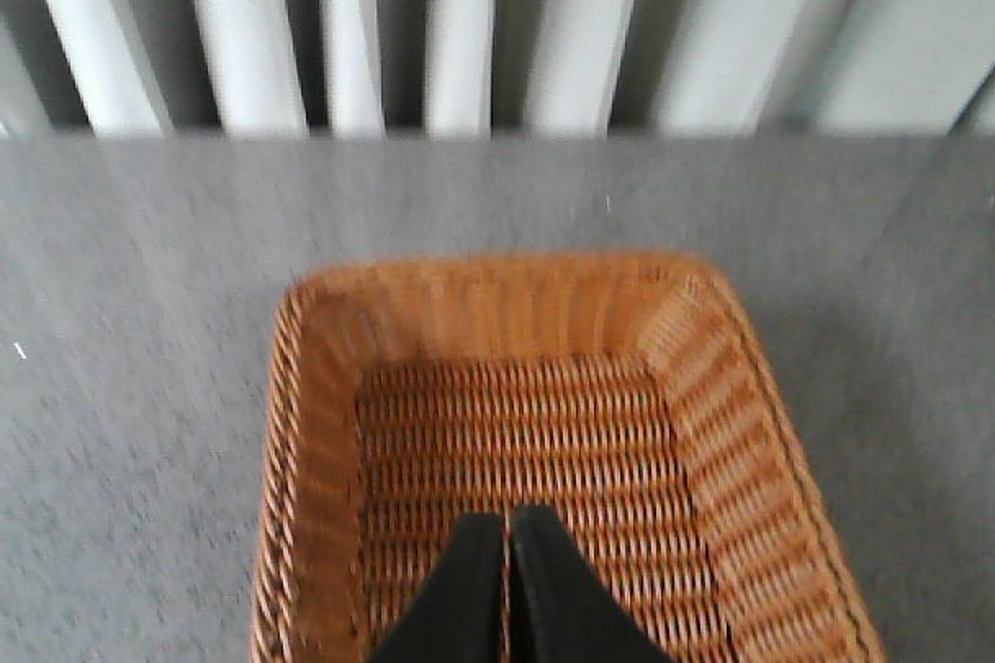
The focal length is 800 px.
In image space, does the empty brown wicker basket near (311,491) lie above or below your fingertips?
Above
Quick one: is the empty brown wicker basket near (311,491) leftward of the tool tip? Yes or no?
Yes
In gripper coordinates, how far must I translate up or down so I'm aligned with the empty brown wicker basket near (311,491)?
Down by 11.4 centimetres
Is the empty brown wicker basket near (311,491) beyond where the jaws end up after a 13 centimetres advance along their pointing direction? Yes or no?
Yes
